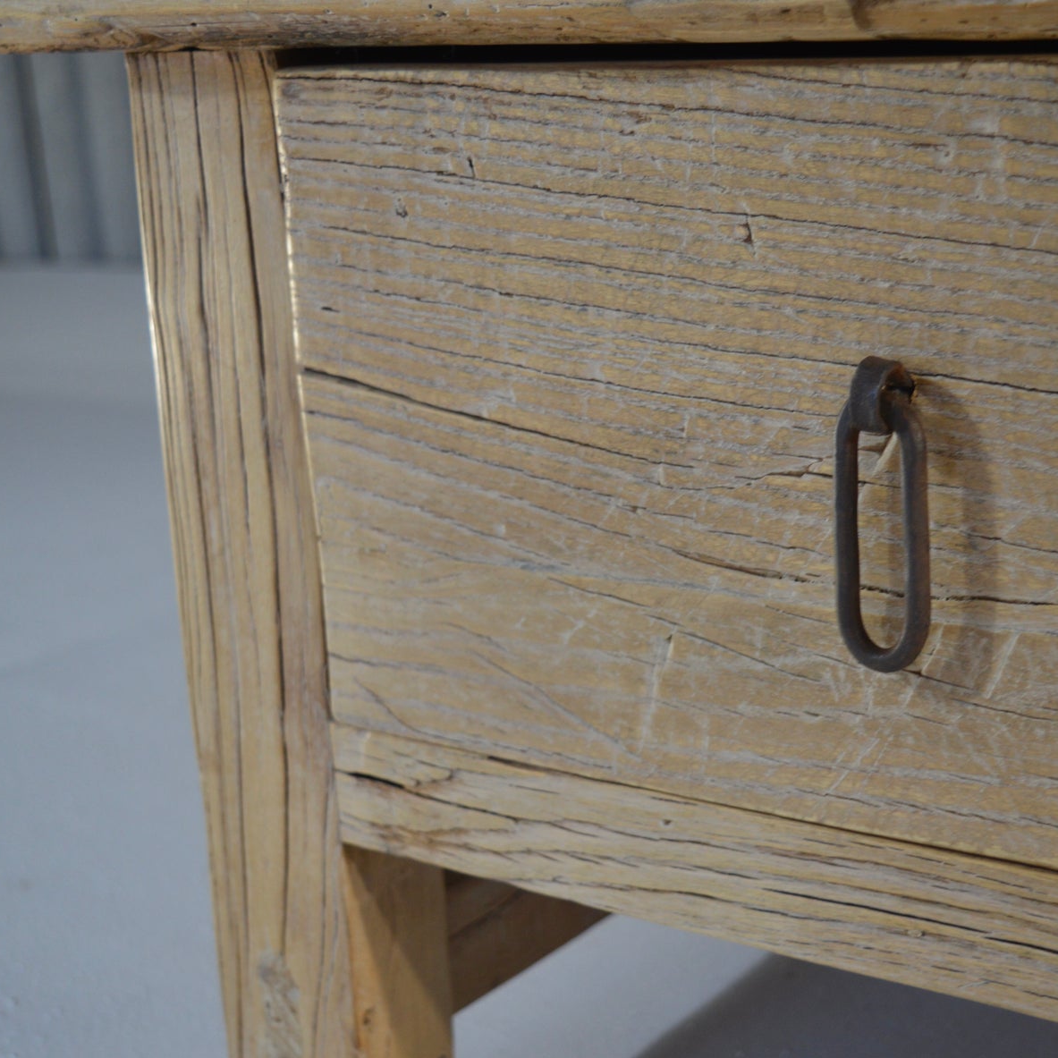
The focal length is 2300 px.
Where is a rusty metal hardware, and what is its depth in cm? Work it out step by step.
Location: (913, 453)
Opposite edges: (878, 358), (885, 670)
Apparent size = sqrt((885 - 878)**2 + (670 - 358)**2) = 312 px
Actual size ~ 7.6 cm
Depth = focal length * actual size / apparent size = 2300 * 7.6 / 312 = 56.0 cm
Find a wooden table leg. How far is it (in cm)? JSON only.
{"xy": [266, 645], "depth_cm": 69.2}
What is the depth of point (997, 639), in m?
0.576
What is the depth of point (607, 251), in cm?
59.7
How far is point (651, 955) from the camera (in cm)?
99.3
